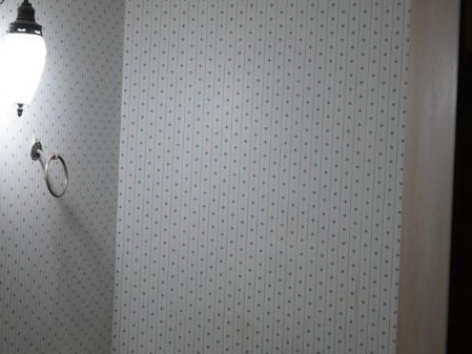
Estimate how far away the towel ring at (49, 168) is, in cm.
248.4
